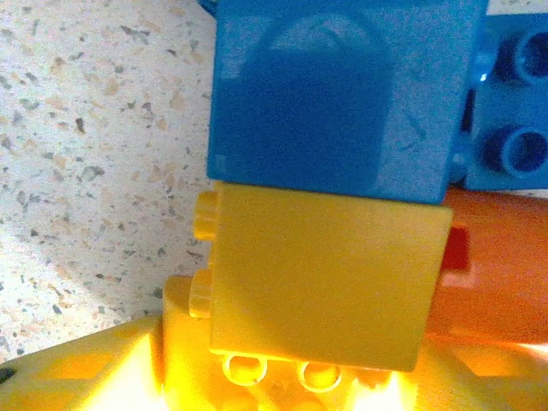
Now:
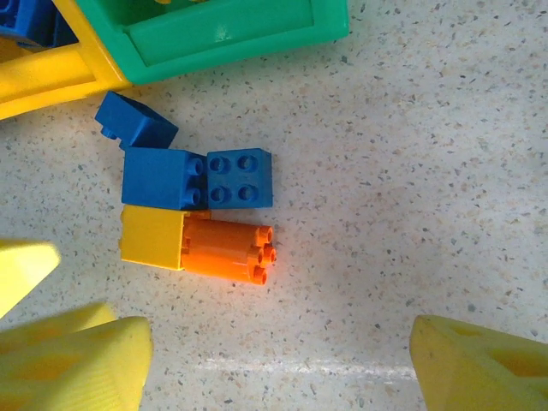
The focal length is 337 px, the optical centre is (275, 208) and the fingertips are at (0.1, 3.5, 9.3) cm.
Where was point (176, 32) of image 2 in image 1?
out of view
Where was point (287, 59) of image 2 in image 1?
out of view
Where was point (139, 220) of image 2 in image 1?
[282, 237]
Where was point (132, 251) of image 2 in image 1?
[249, 328]
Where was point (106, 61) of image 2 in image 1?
out of view
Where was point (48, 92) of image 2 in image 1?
out of view
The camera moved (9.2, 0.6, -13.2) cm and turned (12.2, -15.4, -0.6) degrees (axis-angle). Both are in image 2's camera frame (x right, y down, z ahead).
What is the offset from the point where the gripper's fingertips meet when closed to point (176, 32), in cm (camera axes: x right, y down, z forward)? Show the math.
Match in image 1: out of view, so can't triangulate
Depth by eye ≈ 16.2 cm
Right of the camera = (x - centre x) × depth / focal length = (176 - 275) × 16.2 / 337 = -4.8 cm
Down from the camera = (y - centre y) × depth / focal length = (32 - 208) × 16.2 / 337 = -8.5 cm
From the fingertips = (right, down, depth) - fingertips = (-4.8, -8.5, 16.2) - (0.1, 3.5, 9.3) = (-4.9, -12.0, 6.9) cm
Would closing now pinch that exact spot? no
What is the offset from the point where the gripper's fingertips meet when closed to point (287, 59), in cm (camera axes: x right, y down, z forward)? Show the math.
Match in image 1: out of view, so can't triangulate
Depth by eye ≈ 19.0 cm
Right of the camera = (x - centre x) × depth / focal length = (287 - 275) × 19.0 / 337 = 0.7 cm
Down from the camera = (y - centre y) × depth / focal length = (59 - 208) × 19.0 / 337 = -8.4 cm
From the fingertips = (right, down, depth) - fingertips = (0.7, -8.4, 19.0) - (0.1, 3.5, 9.3) = (0.6, -11.9, 9.7) cm
Would closing now pinch that exact spot? no
